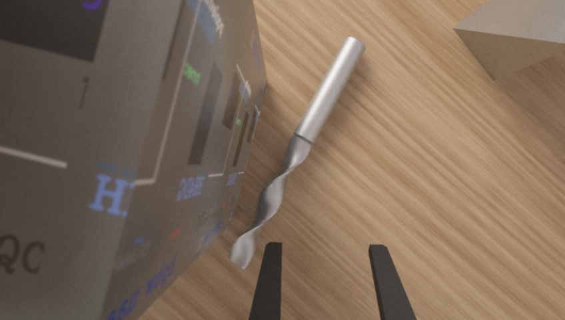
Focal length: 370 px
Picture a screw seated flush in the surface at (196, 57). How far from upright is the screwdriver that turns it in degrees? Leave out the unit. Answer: 90
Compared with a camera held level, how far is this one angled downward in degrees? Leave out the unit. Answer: 89
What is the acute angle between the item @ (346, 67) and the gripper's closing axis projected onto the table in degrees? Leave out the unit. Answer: 63
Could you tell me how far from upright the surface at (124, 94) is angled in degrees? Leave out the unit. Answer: 90
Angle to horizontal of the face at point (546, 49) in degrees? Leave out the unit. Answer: 90
